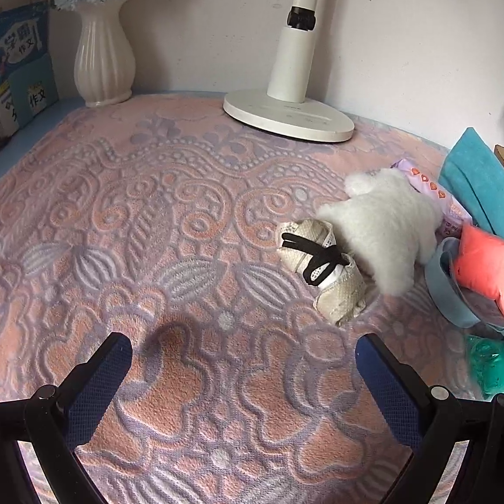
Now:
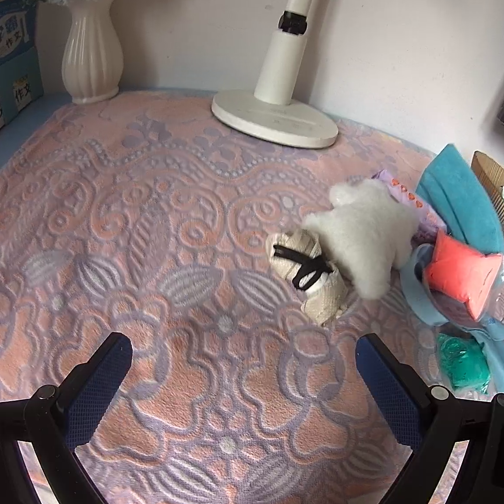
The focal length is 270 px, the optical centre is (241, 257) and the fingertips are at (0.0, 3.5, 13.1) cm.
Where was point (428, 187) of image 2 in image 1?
[450, 177]
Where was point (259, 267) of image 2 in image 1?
[268, 261]
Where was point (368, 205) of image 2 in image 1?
[387, 194]
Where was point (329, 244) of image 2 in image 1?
[344, 235]
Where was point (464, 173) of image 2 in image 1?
[486, 158]
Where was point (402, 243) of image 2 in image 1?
[425, 235]
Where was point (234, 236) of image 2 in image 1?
[241, 229]
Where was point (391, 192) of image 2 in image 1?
[411, 181]
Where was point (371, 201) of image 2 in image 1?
[390, 189]
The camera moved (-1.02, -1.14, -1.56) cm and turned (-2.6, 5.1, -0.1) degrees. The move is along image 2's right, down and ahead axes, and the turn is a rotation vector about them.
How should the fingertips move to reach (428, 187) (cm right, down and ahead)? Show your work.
Same point in image 1: (450, 177)
Lens distortion: too large to triangulate
Depth ≈ 19.3 cm
Right of the camera ≈ 16.7 cm
Down from the camera ≈ -6.2 cm
Offset = (right, down, depth) − fingertips = (16.7, -6.2, 19.3) − (0.0, 3.5, 13.1) = (16.7, -9.7, 6.2) cm
Between the fingers? no
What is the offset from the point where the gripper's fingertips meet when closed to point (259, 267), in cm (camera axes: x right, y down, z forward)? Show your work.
Same point in image 1: (268, 261)
Lens distortion: small
With the camera's turn undone = (268, 261) rotated by (2.6, -5.1, 0.1) degrees = (244, 249)
Shift in y = 249 − 267 = -18 px
Pixels from centre = 249 − 257 = -8 px
Depth = (focal length × move down − pixels from centre × move ahead) ÷ shift = (270 × (-1.14) − (-8) × (-1.56)) ÷ (-18) = (-307.8 − 12.48) ÷ (-18) = -320.28 ÷ (-18) = 17.8 cm
Right of the camera = (x − centre x) × depth ÷ focal length = (259 − 241) × 17.8 ÷ 270 = 1.2 cm
Down from the camera = (y − centre y) × depth ÷ focal length = (267 − 257) × 17.8 ÷ 270 = 0.7 cm
Offset = (right, down, depth) − fingertips = (1.2, 0.7, 17.8) − (0.0, 3.5, 13.1) = (1.2, -2.8, 4.7) cm
Between the fingers? no
